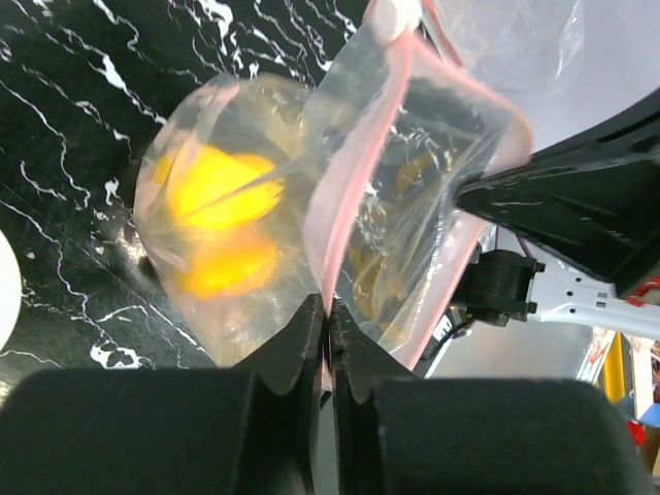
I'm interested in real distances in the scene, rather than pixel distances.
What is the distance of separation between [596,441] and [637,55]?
0.647 metres

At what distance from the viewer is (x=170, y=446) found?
30 mm

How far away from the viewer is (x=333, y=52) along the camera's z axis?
478mm

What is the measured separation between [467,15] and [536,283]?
14.46 inches

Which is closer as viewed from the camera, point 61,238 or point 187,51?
point 61,238

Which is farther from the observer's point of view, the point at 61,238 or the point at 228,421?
the point at 61,238

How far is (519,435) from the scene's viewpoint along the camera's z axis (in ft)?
0.099

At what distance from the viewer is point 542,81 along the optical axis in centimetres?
56.8

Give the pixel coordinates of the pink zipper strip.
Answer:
(356, 196)

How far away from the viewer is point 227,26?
0.406m

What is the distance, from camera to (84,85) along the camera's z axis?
0.338 metres

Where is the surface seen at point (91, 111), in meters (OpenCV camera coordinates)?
(-0.206, -0.120, 0.342)

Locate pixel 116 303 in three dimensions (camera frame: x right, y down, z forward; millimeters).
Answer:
(-192, 47, 356)

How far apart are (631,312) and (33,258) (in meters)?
0.544

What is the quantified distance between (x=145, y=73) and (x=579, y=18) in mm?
468

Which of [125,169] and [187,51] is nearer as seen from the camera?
[125,169]

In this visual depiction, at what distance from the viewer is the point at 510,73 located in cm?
57.1

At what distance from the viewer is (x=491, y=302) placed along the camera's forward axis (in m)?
0.459
